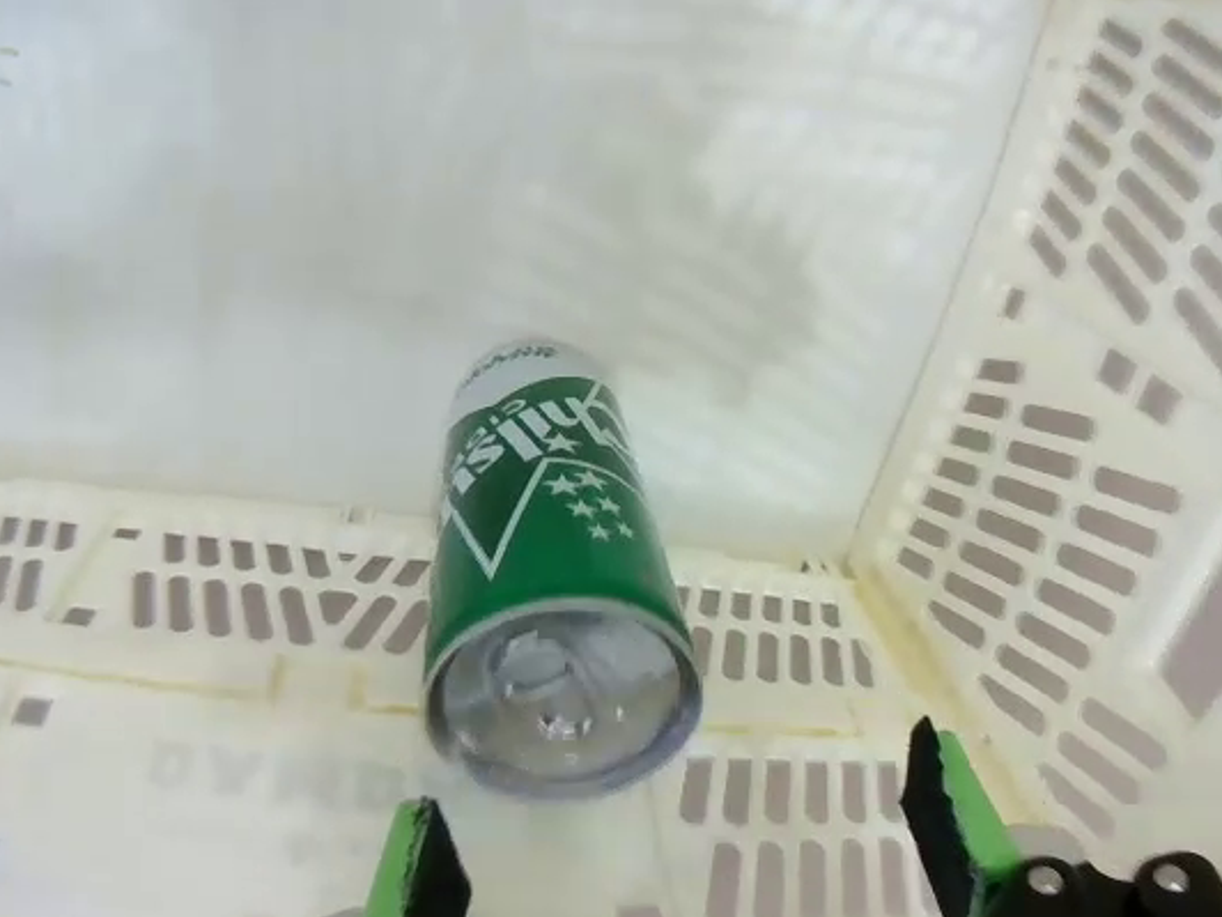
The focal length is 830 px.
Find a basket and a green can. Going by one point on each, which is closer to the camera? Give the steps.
Basket: at (251, 251), depth ≈ 21.2 cm
Green can: at (552, 598), depth ≈ 14.5 cm
Compare the depths: 14.5 < 21.2
Answer: green can
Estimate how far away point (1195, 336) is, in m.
0.16
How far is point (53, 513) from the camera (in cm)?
22.3
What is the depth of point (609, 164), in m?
0.22
